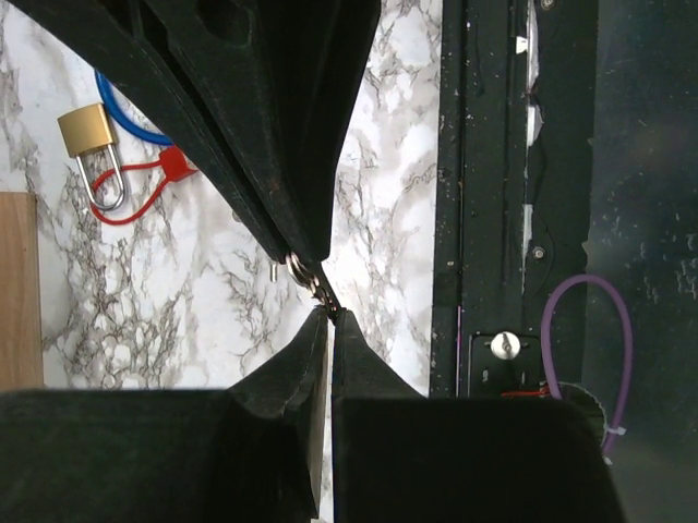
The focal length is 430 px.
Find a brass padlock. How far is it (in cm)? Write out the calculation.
Location: (85, 130)
Opposite edges: (77, 109), (116, 206)
Size in the image = √((116 - 77)² + (206 - 109)²) = 105 px
True size ≈ 11.2 cm
Depth = focal length × true size / size in the image = 430 × 11.2 / 105 = 45.9 cm
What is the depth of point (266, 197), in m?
0.109
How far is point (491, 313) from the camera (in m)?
0.446
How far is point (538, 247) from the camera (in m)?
0.430
